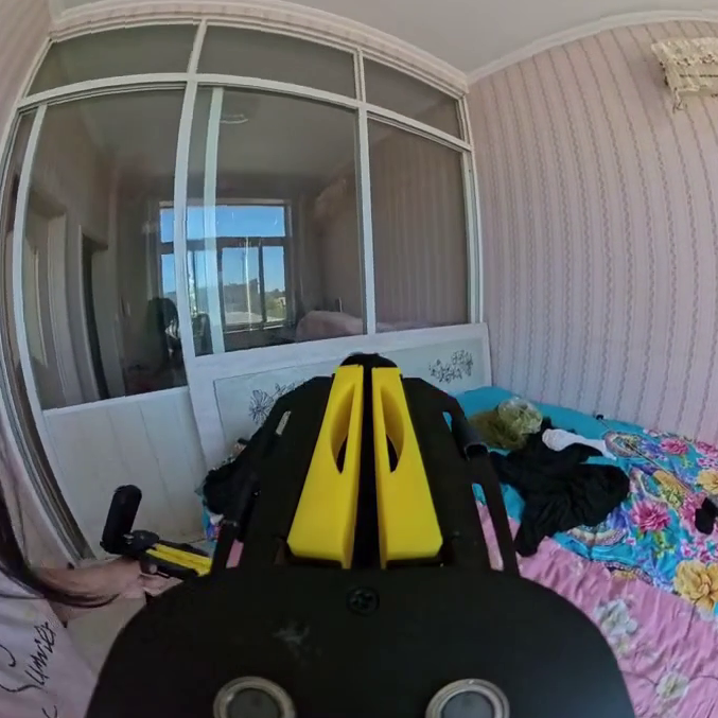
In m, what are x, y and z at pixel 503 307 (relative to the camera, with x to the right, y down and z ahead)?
(0.930, -0.341, 1.782)

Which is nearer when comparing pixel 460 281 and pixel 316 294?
pixel 316 294

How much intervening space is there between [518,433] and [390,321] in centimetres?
87.4

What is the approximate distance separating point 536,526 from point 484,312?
4.976ft

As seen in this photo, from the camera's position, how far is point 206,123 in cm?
96.1

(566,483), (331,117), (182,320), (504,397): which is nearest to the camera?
(566,483)

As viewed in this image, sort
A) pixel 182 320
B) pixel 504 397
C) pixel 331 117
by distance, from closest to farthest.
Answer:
pixel 182 320, pixel 331 117, pixel 504 397

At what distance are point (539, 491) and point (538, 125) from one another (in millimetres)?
1913

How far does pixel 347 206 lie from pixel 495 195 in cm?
100.6

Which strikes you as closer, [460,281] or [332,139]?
[332,139]

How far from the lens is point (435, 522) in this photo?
6.1 cm

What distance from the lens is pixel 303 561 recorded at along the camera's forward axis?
0.057 meters

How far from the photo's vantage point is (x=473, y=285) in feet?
6.212

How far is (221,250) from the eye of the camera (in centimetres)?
115.9

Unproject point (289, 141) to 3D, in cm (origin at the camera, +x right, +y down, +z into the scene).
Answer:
(-33.8, -104.4, 120.0)

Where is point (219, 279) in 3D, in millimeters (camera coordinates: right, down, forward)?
(-597, -341, 1171)

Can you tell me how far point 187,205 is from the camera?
995 mm

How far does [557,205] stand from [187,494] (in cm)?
239.7

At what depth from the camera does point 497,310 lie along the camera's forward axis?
5.970ft

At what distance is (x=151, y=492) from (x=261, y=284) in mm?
1071

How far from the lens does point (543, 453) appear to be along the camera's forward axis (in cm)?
101.4

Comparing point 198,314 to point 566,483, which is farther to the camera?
point 198,314

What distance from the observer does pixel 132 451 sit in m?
1.031
